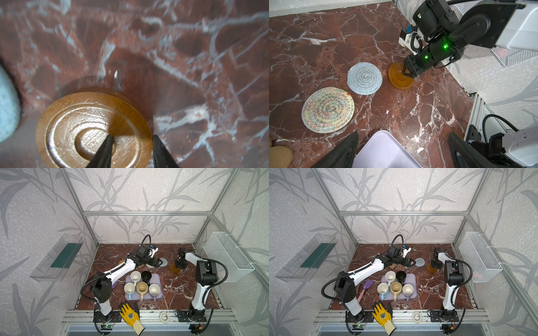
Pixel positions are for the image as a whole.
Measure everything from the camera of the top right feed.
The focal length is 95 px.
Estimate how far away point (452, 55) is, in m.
0.22
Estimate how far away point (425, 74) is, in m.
0.44
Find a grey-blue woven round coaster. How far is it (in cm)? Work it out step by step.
Location: (364, 78)
Opposite edges: (363, 94), (366, 62)
Apparent size = sqrt((366 - 363)**2 + (94 - 62)**2) = 32 px
True size ~ 10.7 cm
Depth = focal length * true size / apparent size = 95 * 10.7 / 32 = 31.8 cm
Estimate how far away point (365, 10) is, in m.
0.42
